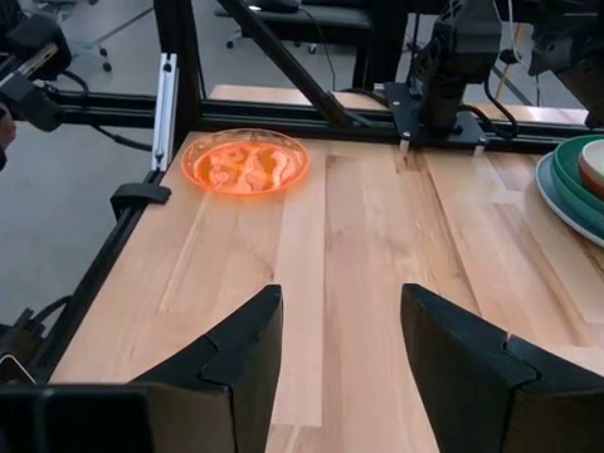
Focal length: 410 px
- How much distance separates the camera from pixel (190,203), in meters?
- Approximately 0.451 m.
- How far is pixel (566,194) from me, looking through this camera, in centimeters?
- About 43.8 cm from the camera.
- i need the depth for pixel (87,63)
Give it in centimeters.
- The depth is 292.3 cm.
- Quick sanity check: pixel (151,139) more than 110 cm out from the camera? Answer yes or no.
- No.
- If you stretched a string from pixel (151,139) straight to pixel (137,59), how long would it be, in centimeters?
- About 286.3 cm apart.
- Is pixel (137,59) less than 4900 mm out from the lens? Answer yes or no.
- Yes.
